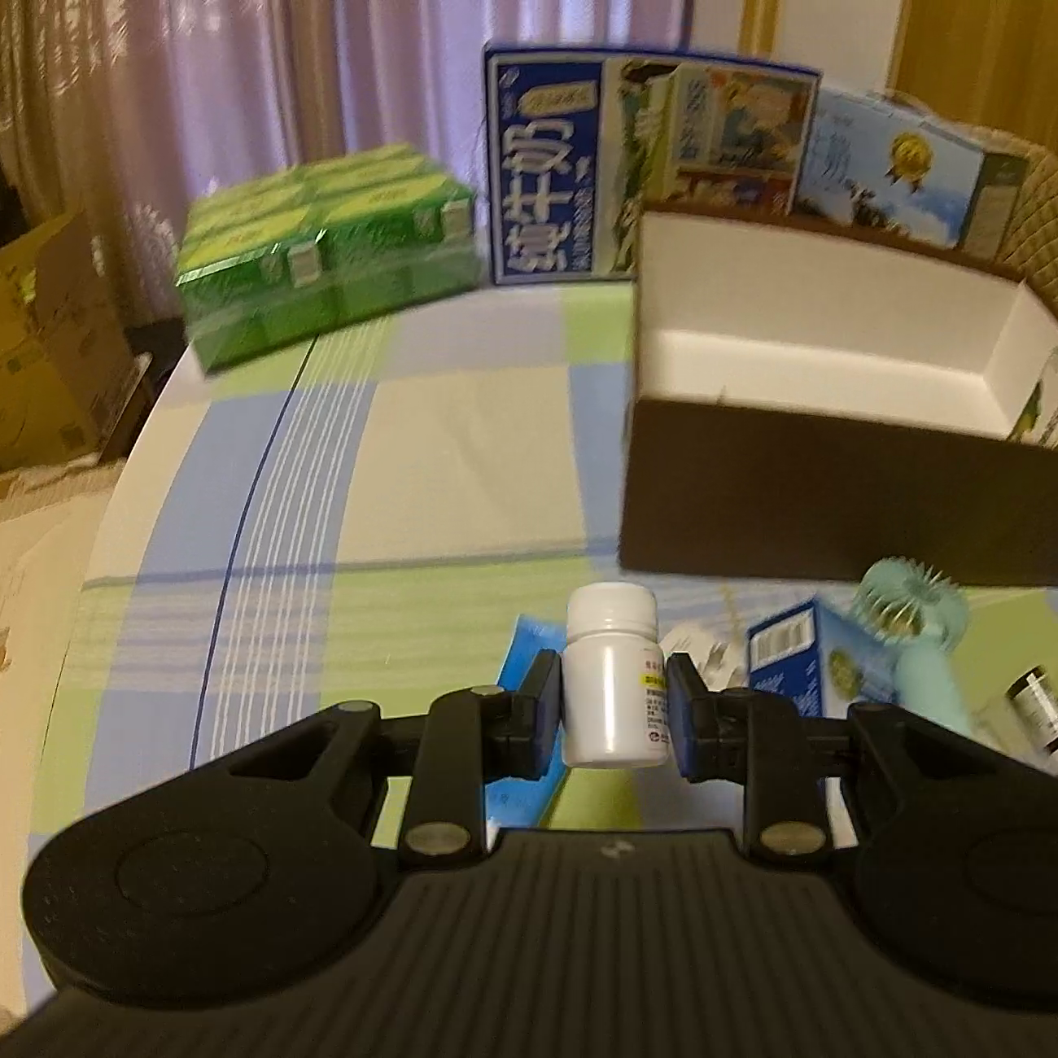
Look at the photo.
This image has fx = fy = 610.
From the camera's view, relative to the mint hand fan, the green multipack is on the left.
The side of the image the white pill bottle must move toward to reach the small dark vial is the right.
Measured against the brown box at (x=876, y=487), the small dark vial falls to the right in the image.
